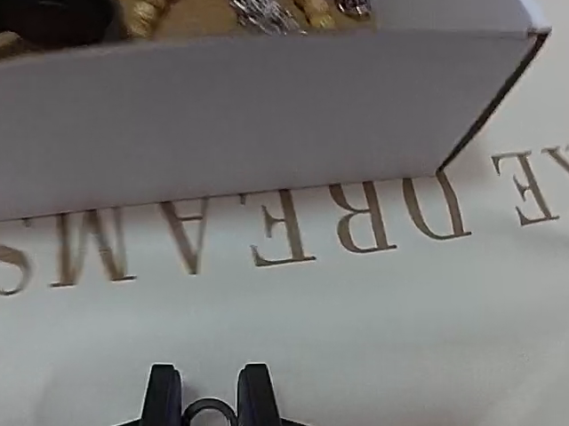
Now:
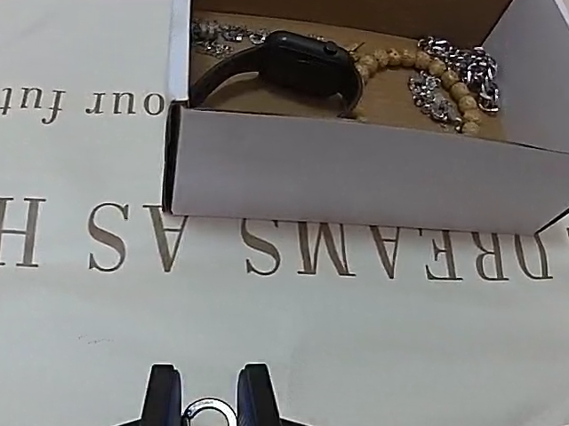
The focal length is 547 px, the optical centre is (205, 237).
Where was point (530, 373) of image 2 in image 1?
[441, 384]
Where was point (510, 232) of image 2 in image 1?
[394, 176]
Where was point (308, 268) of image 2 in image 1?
[67, 277]
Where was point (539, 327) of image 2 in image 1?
[453, 311]
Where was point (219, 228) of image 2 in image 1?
out of view
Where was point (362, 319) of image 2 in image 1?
[148, 340]
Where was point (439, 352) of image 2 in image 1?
[278, 374]
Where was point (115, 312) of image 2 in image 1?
out of view
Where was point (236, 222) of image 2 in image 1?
out of view
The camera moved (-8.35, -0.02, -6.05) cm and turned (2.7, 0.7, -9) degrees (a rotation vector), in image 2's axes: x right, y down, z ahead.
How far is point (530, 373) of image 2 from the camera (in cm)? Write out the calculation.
Match in image 1: (441, 384)
Lens distortion: too large to triangulate
Estimated depth ~ 20.3 cm
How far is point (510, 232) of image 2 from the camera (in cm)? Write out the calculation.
Match in image 1: (394, 176)
Lens distortion: too large to triangulate
Estimated depth ~ 22.9 cm
